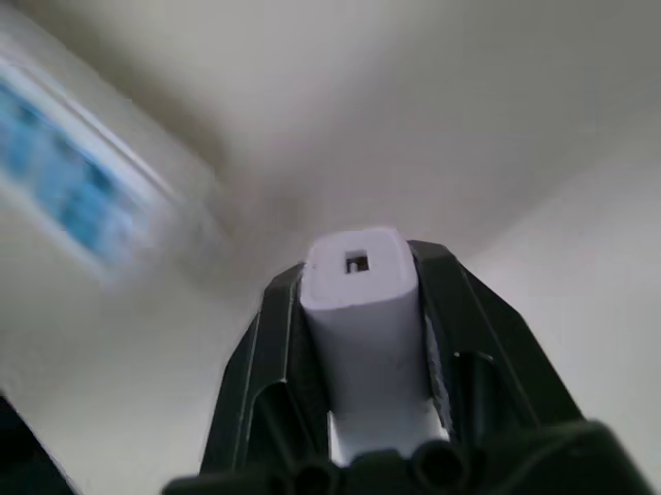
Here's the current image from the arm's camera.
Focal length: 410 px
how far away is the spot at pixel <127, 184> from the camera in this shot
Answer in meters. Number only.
0.138

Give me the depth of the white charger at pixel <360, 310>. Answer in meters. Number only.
0.071

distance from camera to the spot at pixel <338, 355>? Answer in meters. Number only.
0.074

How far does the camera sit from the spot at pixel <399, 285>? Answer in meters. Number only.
0.072

